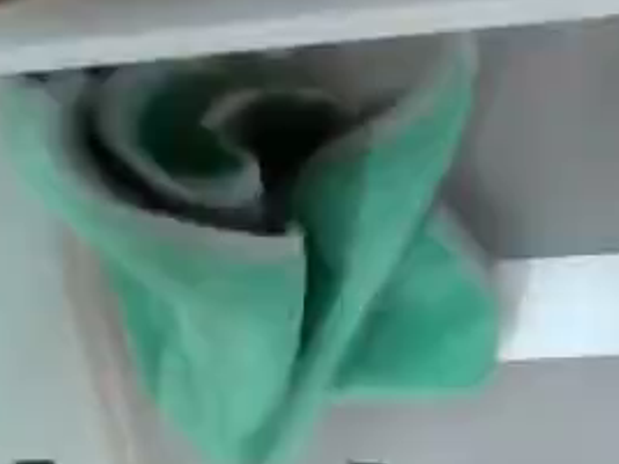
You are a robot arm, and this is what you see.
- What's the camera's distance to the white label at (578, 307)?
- That's 278 mm.
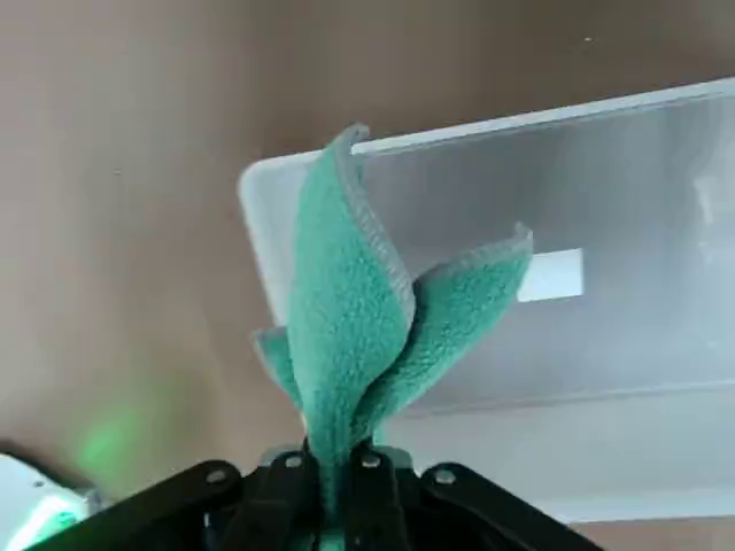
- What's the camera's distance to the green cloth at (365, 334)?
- That's 123 mm.
